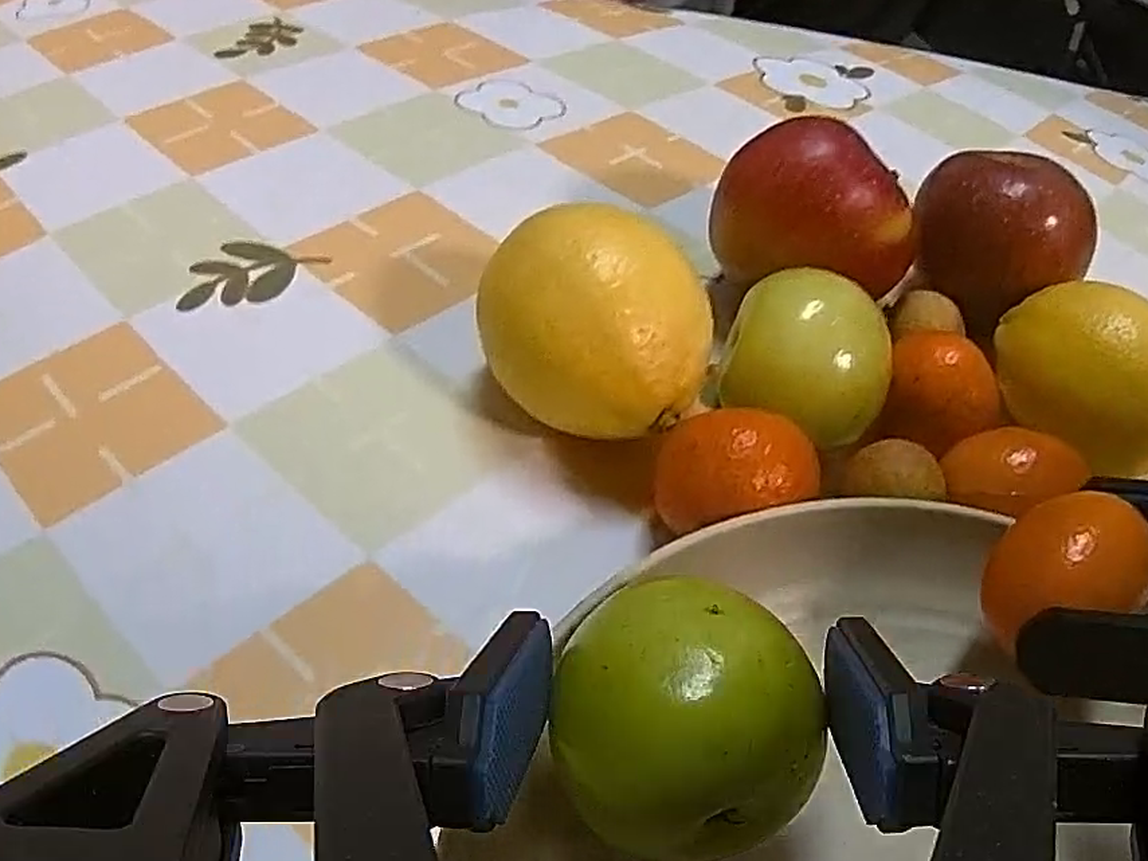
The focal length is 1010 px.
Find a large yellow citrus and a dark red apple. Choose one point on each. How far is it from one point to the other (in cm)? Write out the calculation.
Large yellow citrus: at (594, 313), depth: about 22.4 cm
Dark red apple: at (803, 198), depth: about 26.9 cm
Difference across the image: about 6.3 cm
Depth difference = 26.9 - 22.4 = 4.5 cm
Total distance = sqrt(difference across the image^2 + depth difference^2) = sqrt(6.3^2 + 4.5^2) = 7.7 cm
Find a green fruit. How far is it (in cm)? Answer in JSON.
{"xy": [690, 726], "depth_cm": 13.5}
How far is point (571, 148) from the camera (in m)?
0.363
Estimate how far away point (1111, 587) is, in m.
0.182
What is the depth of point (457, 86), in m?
0.381
